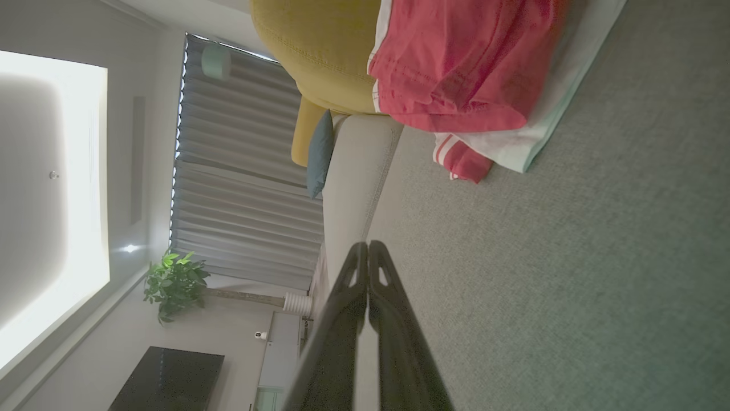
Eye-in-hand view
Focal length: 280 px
Need to know if the surface at (x=96, y=323) is further from the camera than the garment at (x=462, y=73).

yep

how far away is the surface at (x=591, y=340) from the camera in this shot
Reply in plain English.

It's roughly 11.9 cm from the lens.

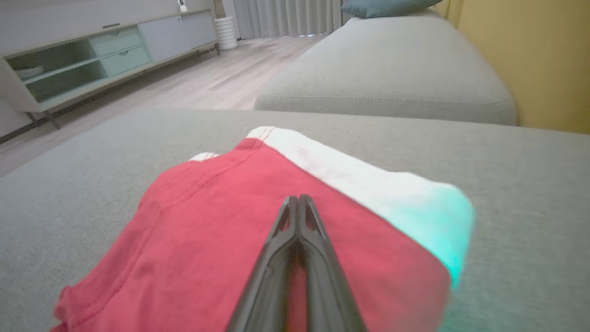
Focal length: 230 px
Need to know if the cloth at (x=207, y=221) is further from the camera than the surface at (x=223, y=134).

nope

how far away is the surface at (x=445, y=135) from the camera in this shot
Reply in plain English.

It's roughly 24.2 cm from the lens.

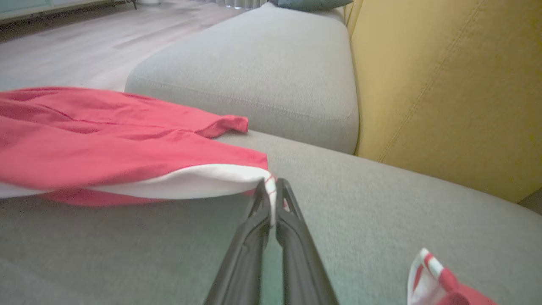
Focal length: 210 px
Need to know if the yellow backrest at (x=444, y=84) is further from the camera than the red-and-white striped cloth at (x=427, y=271).

yep

how far away is the surface at (x=106, y=277) from the camera in this shot
Reply in plain English.

It's roughly 13.5 cm from the lens.

